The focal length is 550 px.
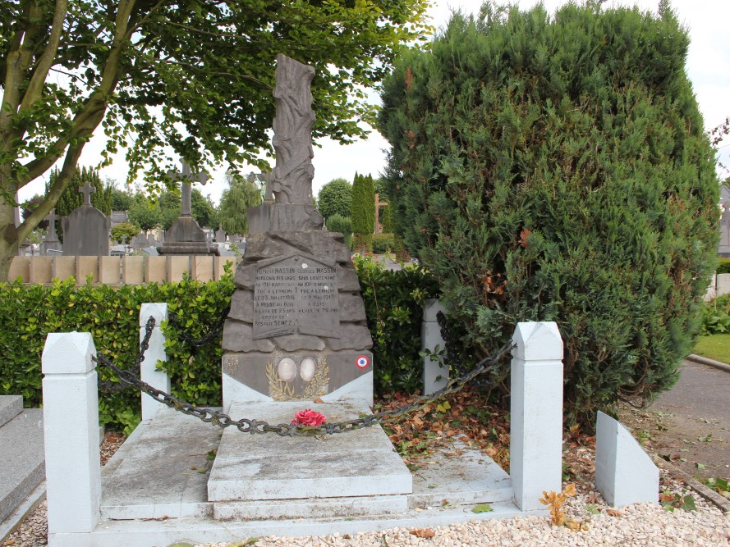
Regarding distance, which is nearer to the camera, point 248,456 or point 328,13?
point 248,456

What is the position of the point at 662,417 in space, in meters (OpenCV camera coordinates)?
(2.87, 1.40, 5.41)

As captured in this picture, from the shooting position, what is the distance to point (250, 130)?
34.0ft

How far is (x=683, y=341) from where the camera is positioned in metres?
3.76

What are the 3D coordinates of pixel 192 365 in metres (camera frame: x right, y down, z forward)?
(-1.59, 0.85, 5.01)

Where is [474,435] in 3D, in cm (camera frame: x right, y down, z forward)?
(87, 130, 443)

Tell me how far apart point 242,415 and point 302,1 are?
256 inches

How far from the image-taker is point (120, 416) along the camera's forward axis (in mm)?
4936

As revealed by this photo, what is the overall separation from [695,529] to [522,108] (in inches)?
108

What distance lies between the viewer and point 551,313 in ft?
12.1

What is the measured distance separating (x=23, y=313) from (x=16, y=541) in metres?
2.48

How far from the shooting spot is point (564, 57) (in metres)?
3.79

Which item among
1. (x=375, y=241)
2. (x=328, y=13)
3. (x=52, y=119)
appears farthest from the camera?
(x=375, y=241)

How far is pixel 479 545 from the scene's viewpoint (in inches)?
109

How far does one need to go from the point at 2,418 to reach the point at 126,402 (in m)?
0.99

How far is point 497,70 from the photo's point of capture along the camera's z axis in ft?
12.8

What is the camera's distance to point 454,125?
396 centimetres

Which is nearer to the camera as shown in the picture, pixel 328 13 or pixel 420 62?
pixel 420 62

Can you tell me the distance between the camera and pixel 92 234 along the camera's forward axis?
1503 cm

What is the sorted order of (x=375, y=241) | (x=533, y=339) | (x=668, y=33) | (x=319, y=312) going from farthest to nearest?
(x=375, y=241), (x=319, y=312), (x=668, y=33), (x=533, y=339)

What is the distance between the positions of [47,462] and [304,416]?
1484mm

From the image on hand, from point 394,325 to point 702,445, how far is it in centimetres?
275

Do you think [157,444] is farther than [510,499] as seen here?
Yes
